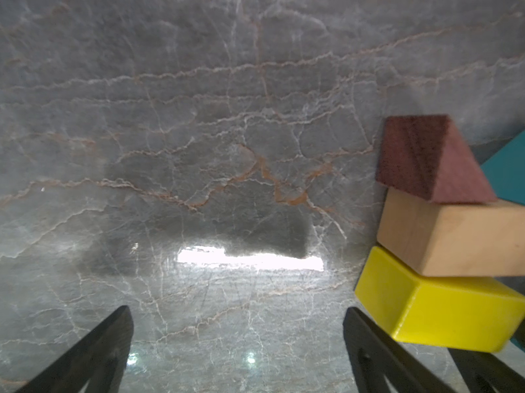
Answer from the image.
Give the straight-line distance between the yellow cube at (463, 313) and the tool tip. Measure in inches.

Approximately 3.8 in

